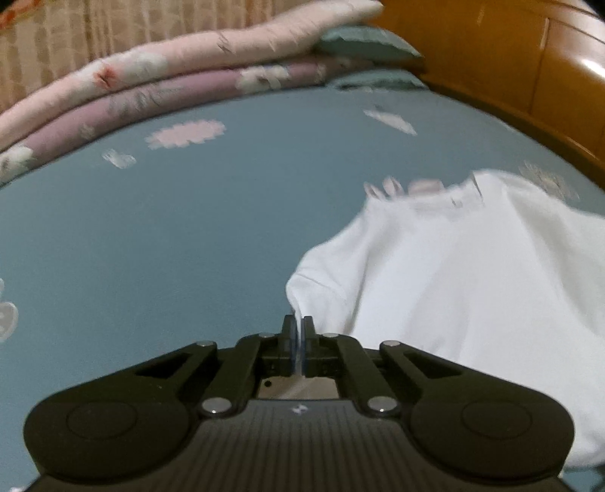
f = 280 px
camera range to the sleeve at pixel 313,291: 18 cm.
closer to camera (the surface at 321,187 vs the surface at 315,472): The surface at 315,472.
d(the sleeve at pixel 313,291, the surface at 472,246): 17 cm.
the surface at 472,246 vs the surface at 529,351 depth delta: 9 cm.
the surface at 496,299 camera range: 19 cm.
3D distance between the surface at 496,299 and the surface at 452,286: 4 cm.
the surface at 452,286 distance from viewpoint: 20 cm.
